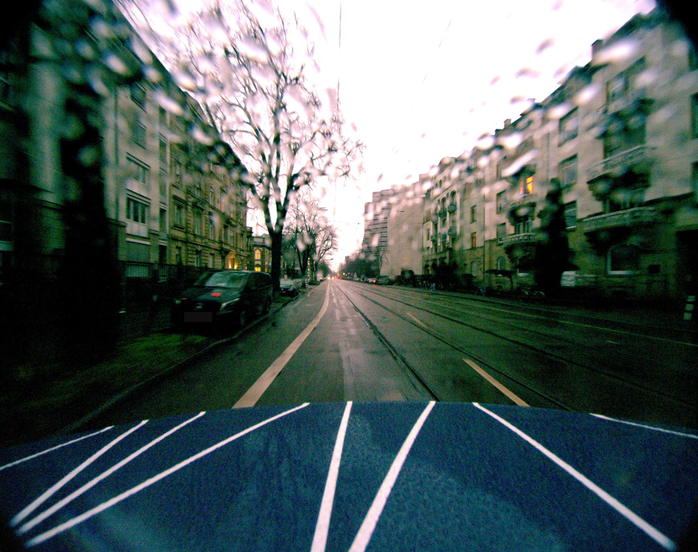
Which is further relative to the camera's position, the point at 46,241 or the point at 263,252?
the point at 263,252

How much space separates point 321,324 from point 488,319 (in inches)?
254

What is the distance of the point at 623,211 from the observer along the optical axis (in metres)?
14.2

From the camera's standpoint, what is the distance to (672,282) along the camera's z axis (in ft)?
42.8

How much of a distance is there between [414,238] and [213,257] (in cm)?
4108

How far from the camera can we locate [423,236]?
48742mm

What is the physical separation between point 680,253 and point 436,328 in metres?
15.9

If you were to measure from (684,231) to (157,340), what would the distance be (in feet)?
76.4

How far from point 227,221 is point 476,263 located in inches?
1271

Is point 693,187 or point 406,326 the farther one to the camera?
point 693,187

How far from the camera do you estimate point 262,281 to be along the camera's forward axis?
10.1m

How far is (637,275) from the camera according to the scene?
14.5m

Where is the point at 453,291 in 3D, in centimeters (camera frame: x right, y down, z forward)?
(1023, 127, 2430)

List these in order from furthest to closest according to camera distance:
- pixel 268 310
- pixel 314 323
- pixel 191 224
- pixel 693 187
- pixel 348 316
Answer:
pixel 191 224, pixel 693 187, pixel 268 310, pixel 348 316, pixel 314 323

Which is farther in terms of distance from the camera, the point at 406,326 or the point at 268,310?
the point at 268,310

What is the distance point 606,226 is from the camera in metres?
15.2

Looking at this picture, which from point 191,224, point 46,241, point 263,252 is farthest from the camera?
point 263,252

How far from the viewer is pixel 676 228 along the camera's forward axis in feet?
42.2

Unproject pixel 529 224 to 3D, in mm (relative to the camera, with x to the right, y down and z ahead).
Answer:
(16838, -5043, 22999)

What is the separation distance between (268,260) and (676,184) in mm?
53899

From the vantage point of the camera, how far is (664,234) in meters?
13.3

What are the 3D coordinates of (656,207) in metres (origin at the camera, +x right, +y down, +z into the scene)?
(16.98, -3.93, 13.61)

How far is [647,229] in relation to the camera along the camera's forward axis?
45.5 ft
